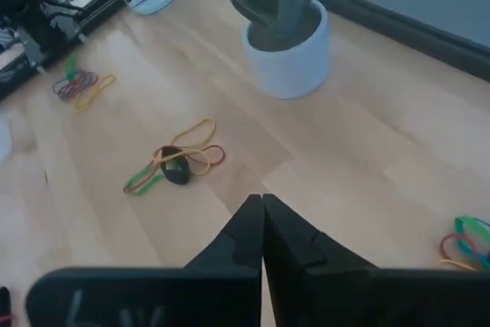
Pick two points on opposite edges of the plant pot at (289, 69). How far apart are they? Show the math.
Physical size ≈ 9.2 cm
Edge pixels: (251, 68), (329, 41)
Size in pixels = √((329 - 251)² + (68 - 41)²) = 83 px
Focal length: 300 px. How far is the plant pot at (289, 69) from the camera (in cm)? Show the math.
Distance = focal length · physical size / size in pixels = 300 · 9.2 / 83 = 33.3 cm
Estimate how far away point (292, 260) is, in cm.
6.7
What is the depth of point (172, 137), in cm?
40.4
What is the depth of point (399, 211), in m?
0.27
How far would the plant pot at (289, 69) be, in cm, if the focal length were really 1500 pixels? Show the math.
Distance = focal length · physical size / size in pixels = 1500 · 9.2 / 83 = 166.3 cm
